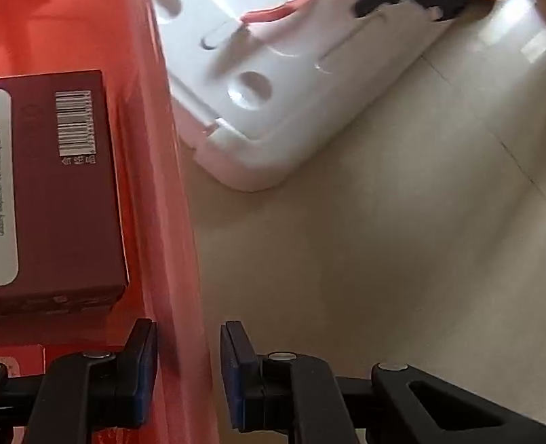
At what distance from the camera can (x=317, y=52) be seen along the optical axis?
340 millimetres

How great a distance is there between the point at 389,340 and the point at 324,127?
0.143 metres

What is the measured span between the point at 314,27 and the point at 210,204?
15.2cm

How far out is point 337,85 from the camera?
13.31 inches

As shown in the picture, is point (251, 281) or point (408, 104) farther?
point (408, 104)

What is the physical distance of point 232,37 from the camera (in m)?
0.329

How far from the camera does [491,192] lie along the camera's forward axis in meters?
0.353

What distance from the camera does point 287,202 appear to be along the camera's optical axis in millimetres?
315

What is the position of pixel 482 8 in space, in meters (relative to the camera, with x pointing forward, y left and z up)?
(0.404, -0.198, 0.189)

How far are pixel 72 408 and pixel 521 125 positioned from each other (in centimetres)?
40.2

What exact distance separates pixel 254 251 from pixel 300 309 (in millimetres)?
45

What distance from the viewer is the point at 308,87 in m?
0.331

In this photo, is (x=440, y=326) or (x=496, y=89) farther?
(x=496, y=89)

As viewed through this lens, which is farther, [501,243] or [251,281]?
[501,243]

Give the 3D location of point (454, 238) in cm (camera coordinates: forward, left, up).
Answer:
(33.6, -12.7, -1.2)

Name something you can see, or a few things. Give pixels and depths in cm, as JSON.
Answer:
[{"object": "lid", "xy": [271, 43], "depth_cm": 33.4}, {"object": "beige floor", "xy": [475, 247], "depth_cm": 33.8}]

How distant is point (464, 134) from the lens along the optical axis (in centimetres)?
36.0

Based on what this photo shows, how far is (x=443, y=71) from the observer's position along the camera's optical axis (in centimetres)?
37.1
